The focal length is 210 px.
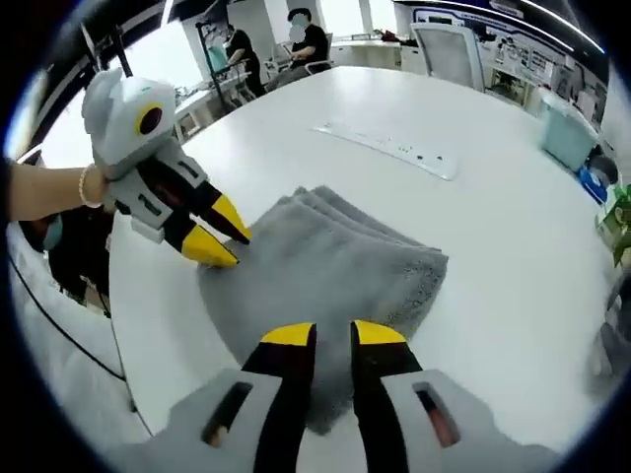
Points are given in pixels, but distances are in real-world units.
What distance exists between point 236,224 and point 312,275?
8.2 centimetres

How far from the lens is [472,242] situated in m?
0.186

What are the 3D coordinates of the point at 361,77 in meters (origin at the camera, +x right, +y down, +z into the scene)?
(0.131, -0.571, 0.621)

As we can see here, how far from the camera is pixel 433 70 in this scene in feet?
2.545

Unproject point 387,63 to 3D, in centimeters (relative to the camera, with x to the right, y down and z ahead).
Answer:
(97.9, -264.3, 242.4)

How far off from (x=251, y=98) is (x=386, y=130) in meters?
2.358

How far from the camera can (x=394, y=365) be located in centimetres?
6.4

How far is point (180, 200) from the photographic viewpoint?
0.526 feet

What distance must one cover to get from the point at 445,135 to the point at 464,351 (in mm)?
349

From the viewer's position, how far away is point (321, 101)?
1.600 feet

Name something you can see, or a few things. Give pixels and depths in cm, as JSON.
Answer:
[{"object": "towel", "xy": [330, 261], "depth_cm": 17.3}]

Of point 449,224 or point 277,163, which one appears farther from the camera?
point 277,163

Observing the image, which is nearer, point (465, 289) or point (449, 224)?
point (465, 289)

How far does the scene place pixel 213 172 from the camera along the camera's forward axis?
1.206 ft

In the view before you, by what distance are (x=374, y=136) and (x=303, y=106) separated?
0.879 feet

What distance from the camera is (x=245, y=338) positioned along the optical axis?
0.495 ft

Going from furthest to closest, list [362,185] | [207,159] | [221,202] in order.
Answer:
[207,159]
[362,185]
[221,202]

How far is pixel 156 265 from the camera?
0.812 feet
